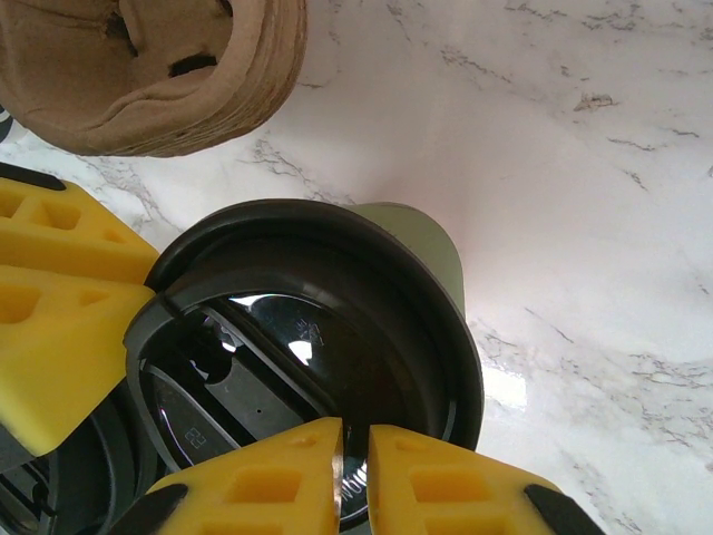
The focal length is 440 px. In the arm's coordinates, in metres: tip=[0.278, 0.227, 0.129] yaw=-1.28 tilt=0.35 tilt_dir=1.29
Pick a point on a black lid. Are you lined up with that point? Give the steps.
Black lid: at (291, 317)
Spot straight below the gripper: (359, 440)
Error right in the picture ≈ -0.013 m
Error up in the picture ≈ 0.027 m
Picture right, in the arm's axes = (cos(yaw), sin(yaw)) = (cos(-1.28), sin(-1.28)) = (0.287, -0.958)
Picture up, in the arm's axes = (-sin(yaw), cos(yaw)) = (0.958, 0.287)
Move = error right * picture right + error up * picture up = -0.013 * (0.287, -0.958) + 0.027 * (0.958, 0.287) = (0.022, 0.020) m
New position = tip + move = (0.278, 0.227) + (0.022, 0.020) = (0.300, 0.247) m
Distance to move = sqrt(0.022^2 + 0.020^2) = 0.030 m
Lined up (within 0.02 m)? 0.030 >= 0.02, so no
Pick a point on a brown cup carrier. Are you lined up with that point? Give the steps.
Brown cup carrier: at (105, 77)
Spot straight below the gripper: (359, 440)
Error right in the picture ≈ -0.125 m
Error up in the picture ≈ 0.091 m
Picture right, in the arm's axes = (cos(yaw), sin(yaw)) = (cos(-1.28), sin(-1.28)) = (0.287, -0.958)
Picture up, in the arm's axes = (-sin(yaw), cos(yaw)) = (0.958, 0.287)
Move = error right * picture right + error up * picture up = -0.125 * (0.287, -0.958) + 0.091 * (0.958, 0.287) = (0.051, 0.146) m
New position = tip + move = (0.278, 0.227) + (0.051, 0.146) = (0.329, 0.373) m
Distance to move = sqrt(0.051^2 + 0.146^2) = 0.155 m
Lined up (within 0.02 m)? 0.155 >= 0.02, so no
